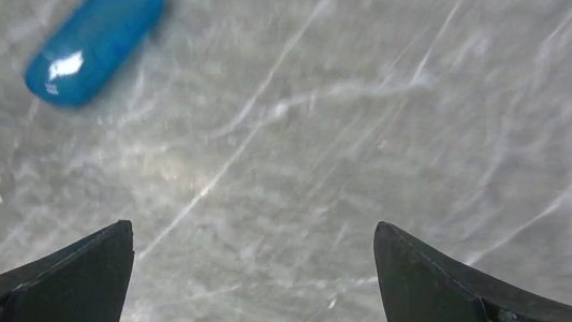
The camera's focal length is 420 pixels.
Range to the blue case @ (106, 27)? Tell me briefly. I'd estimate 0.383 metres.
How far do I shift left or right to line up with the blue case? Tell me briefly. Something like 0.143 metres left.
